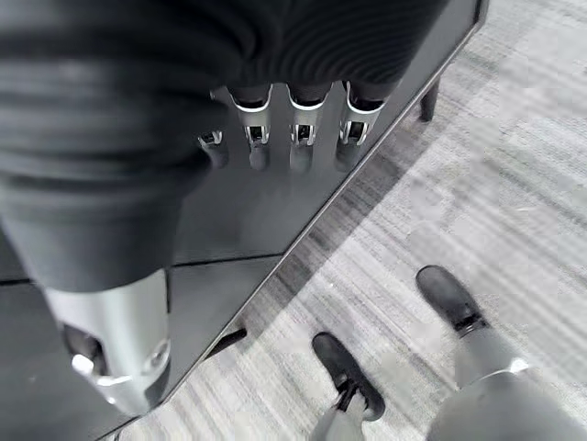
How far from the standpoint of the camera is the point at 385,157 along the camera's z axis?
0.619m

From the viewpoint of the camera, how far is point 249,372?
730 millimetres

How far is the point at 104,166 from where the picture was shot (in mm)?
47

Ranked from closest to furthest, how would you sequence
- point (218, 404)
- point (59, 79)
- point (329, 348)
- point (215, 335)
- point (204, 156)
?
point (59, 79) → point (204, 156) → point (215, 335) → point (329, 348) → point (218, 404)

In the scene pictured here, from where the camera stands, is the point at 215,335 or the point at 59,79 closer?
the point at 59,79

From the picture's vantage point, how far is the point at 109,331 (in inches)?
2.37

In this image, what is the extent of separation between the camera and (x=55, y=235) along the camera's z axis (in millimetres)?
49

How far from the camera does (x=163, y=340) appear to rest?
72 millimetres

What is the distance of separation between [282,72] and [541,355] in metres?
0.645

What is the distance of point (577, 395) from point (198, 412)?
2.674 ft

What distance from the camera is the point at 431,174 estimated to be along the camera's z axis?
0.578 metres

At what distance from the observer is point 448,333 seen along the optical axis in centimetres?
54.7

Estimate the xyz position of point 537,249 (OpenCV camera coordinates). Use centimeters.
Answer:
(44.4, 2.7, 49.9)

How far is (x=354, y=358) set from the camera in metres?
0.612

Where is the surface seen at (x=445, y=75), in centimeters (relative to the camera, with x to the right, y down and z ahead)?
(33.2, -31.6, 58.3)

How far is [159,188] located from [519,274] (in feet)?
2.093

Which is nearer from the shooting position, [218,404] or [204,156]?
[204,156]

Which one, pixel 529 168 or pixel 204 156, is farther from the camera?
pixel 529 168

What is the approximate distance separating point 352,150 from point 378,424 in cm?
63.1

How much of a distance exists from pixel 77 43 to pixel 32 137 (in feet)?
0.051

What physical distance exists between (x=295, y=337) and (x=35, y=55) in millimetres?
698

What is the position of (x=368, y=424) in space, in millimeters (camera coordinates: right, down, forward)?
(182, 390, 597)

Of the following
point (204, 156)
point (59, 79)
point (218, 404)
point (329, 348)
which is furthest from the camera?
point (218, 404)
